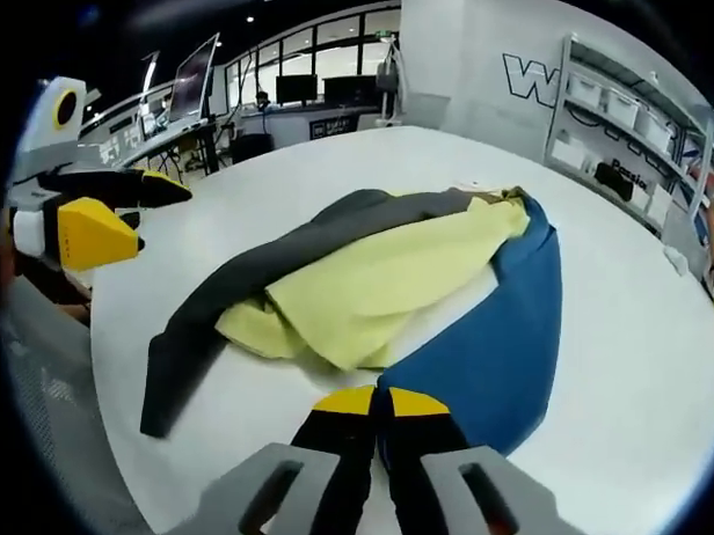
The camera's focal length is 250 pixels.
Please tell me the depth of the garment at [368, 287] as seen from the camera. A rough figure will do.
roughly 151 mm
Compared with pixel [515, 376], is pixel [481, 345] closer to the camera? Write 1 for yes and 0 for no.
0
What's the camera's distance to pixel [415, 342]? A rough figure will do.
roughly 155 mm
